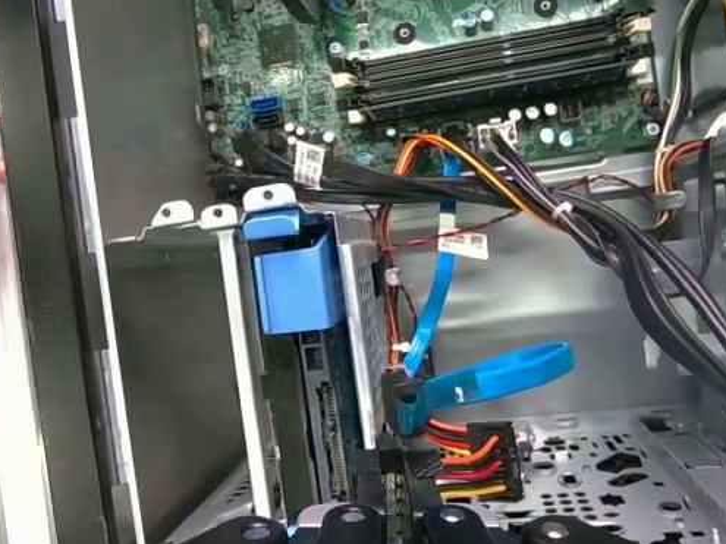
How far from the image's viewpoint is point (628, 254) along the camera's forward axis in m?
0.231

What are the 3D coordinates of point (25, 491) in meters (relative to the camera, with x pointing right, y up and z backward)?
(-0.228, -0.148, -0.390)

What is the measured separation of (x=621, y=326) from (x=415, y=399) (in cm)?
18.1

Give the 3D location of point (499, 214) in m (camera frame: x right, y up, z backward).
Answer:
(0.065, 0.028, -0.281)

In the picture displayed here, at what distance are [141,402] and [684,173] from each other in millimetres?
260

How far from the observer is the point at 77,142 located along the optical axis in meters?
0.186

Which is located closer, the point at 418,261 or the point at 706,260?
the point at 706,260

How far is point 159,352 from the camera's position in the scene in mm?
251

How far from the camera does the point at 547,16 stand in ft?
0.993

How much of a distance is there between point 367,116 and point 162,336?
153 millimetres

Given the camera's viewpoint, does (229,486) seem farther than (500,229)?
No

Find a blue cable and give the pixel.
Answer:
[505, 371]

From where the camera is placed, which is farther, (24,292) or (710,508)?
(710,508)

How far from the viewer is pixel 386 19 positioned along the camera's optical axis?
1.041ft

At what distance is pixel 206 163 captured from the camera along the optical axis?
1.053 feet

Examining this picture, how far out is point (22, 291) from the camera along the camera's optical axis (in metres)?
0.186

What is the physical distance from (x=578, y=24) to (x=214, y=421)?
0.909 ft

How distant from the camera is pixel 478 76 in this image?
30.6 centimetres
